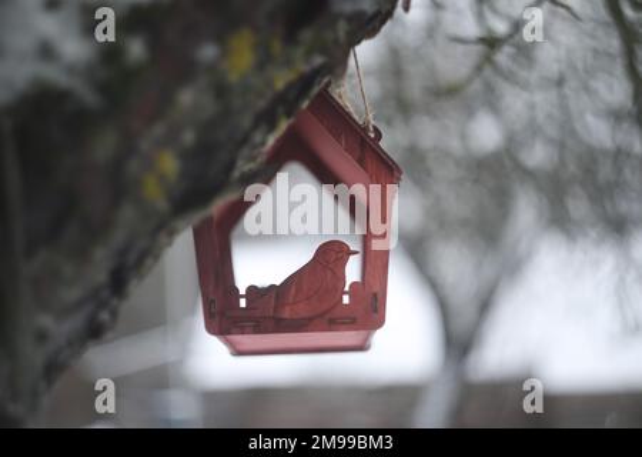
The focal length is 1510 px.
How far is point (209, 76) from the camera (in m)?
0.936
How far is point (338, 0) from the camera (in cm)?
101.5
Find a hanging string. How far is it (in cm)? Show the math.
Position in the image: (363, 94)
Opposite edges: (353, 47), (371, 133)
Span in pixels = sqrt((371 - 353)**2 + (133 - 47)**2) = 88 px
Real span ~ 7.7 cm
Distance = focal length * real span / span in pixels = 1510 * 7.7 / 88 = 132.1 cm
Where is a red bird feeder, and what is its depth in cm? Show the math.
Position in the image: (323, 277)
Opposite edges: (266, 352), (354, 120)
Span in pixels = sqrt((354 - 266)**2 + (352 - 120)**2) = 248 px
Real span ~ 21.2 cm
Distance = focal length * real span / span in pixels = 1510 * 21.2 / 248 = 129.1 cm
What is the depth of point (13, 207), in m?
0.882
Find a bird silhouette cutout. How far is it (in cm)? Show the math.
Position in the image: (307, 286)
Opposite edges: (248, 307), (357, 253)
Span in pixels = sqrt((357 - 248)**2 + (307 - 253)**2) = 122 px
Real span ~ 10.4 cm
Distance = focal length * real span / span in pixels = 1510 * 10.4 / 122 = 128.7 cm
